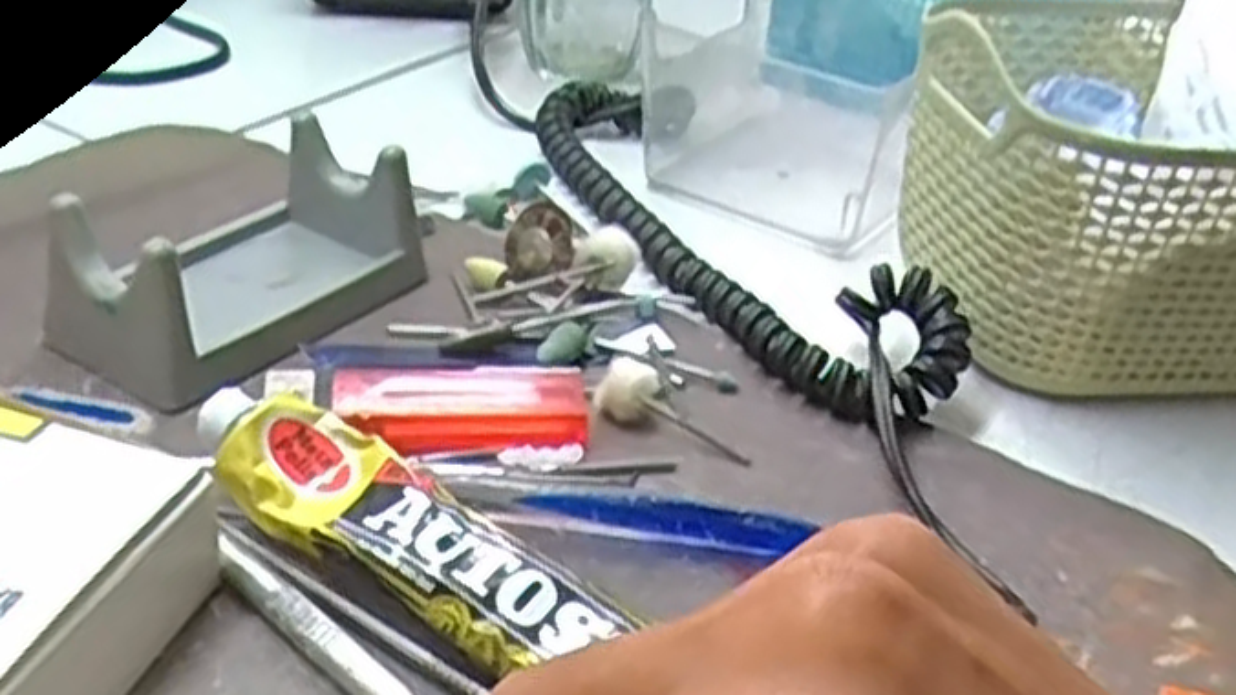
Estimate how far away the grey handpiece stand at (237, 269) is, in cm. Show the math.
Edge pixels: (42, 327), (415, 209)
True size: about 10.7 cm
Size in pixels = sqrt((415 - 42)^2 + (327 - 209)^2) = 391 px
Focal length: about 1300 px
Distance = focal length * true size / size in pixels = 1300 * 10.7 / 391 = 35.6 cm
